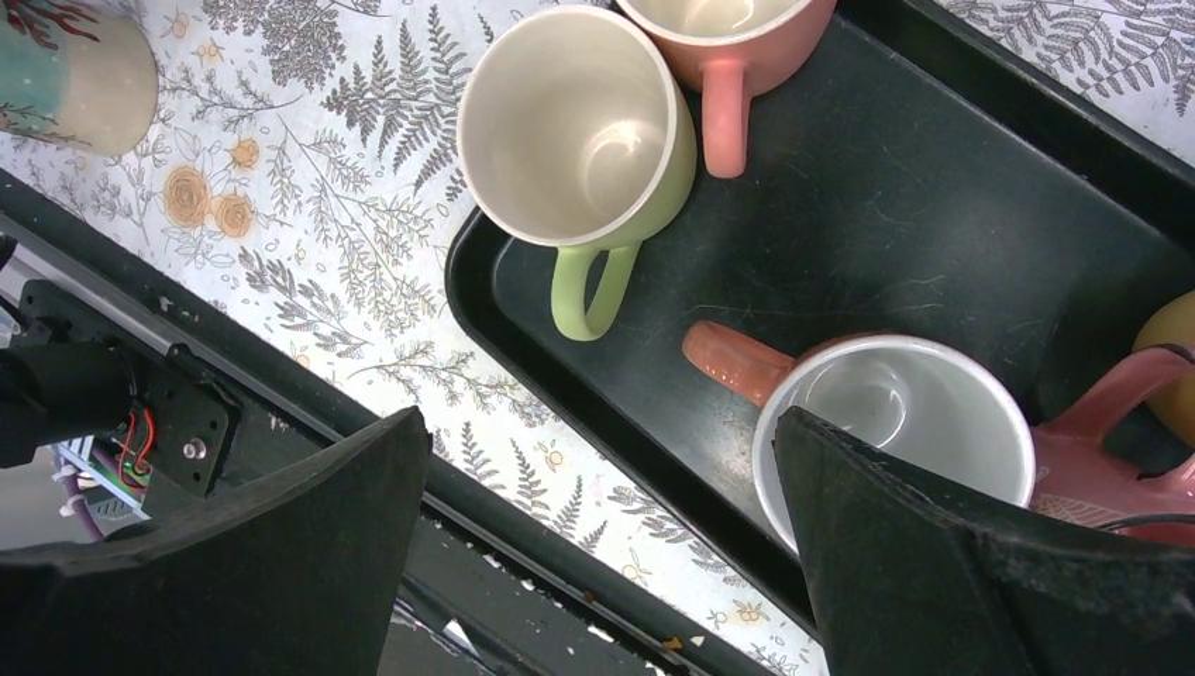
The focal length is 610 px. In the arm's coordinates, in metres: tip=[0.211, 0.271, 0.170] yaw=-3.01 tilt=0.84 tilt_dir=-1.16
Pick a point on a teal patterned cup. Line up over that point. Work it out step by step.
Teal patterned cup: pixel (76, 57)
Where the gripper would land: (701, 356)
Gap right in the image ≈ -0.350 m
Gap up in the image ≈ 0.171 m
Image right, in the arm's axes = (cos(yaw), sin(yaw)) = (cos(-3.01), sin(-3.01)) = (-0.991, -0.131)
Image up, in the arm's axes = (-sin(yaw), cos(yaw)) = (0.131, -0.991)
Move = gap right × image right + gap up × image up = -0.350 × (-0.991, -0.131) + 0.171 × (0.131, -0.991) = (0.369, -0.124) m
Goal = tip + move = (0.211, 0.271) + (0.369, -0.124) = (0.580, 0.147) m
Length of the move = √(0.369² + (-0.124)²) = 0.389 m
Already lined up (within 0.02 m)? 0.389 ≥ 0.02, so no
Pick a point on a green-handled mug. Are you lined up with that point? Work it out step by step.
Green-handled mug: pixel (574, 127)
Where the gripper would land: (701, 356)
Gap right in the image ≈ -0.055 m
Gap up in the image ≈ 0.110 m
Image right, in the arm's axes = (cos(yaw), sin(yaw)) = (cos(-3.01), sin(-3.01)) = (-0.991, -0.131)
Image up, in the arm's axes = (-sin(yaw), cos(yaw)) = (0.131, -0.991)
Move = gap right × image right + gap up × image up = -0.055 × (-0.991, -0.131) + 0.110 × (0.131, -0.991) = (0.069, -0.102) m
Goal = tip + move = (0.211, 0.271) + (0.069, -0.102) = (0.280, 0.169) m
Length of the move = √(0.069² + (-0.102)²) = 0.123 m
Lined up (within 0.02 m)? 0.123 ≥ 0.02, so no
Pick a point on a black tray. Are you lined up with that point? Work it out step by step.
Black tray: pixel (947, 210)
Where the gripper would land: (701, 356)
Gap right in the image ≈ 0.110 m
Gap up in the image ≈ 0.067 m
Image right, in the arm's axes = (cos(yaw), sin(yaw)) = (cos(-3.01), sin(-3.01)) = (-0.991, -0.131)
Image up, in the arm's axes = (-sin(yaw), cos(yaw)) = (0.131, -0.991)
Move = gap right × image right + gap up × image up = 0.110 × (-0.991, -0.131) + 0.067 × (0.131, -0.991) = (-0.100, -0.081) m
Goal = tip + move = (0.211, 0.271) + (-0.100, -0.081) = (0.111, 0.190) m
Length of the move = √((-0.100)² + (-0.081)²) = 0.129 m
Lined up (within 0.02 m)? 0.129 ≥ 0.02, so no
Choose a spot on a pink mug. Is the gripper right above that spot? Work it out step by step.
Pink mug: pixel (736, 45)
Where the gripper would land: (701, 356)
Gap right in the image ≈ 0.027 m
Gap up in the image ≈ 0.109 m
Image right, in the arm's axes = (cos(yaw), sin(yaw)) = (cos(-3.01), sin(-3.01)) = (-0.991, -0.131)
Image up, in the arm's axes = (-sin(yaw), cos(yaw)) = (0.131, -0.991)
Move = gap right × image right + gap up × image up = 0.027 × (-0.991, -0.131) + 0.109 × (0.131, -0.991) = (-0.012, -0.112) m
Goal = tip + move = (0.211, 0.271) + (-0.012, -0.112) = (0.199, 0.159) m
Length of the move = √((-0.012)² + (-0.112)²) = 0.113 m
Lined up (within 0.02 m)? 0.113 ≥ 0.02, so no
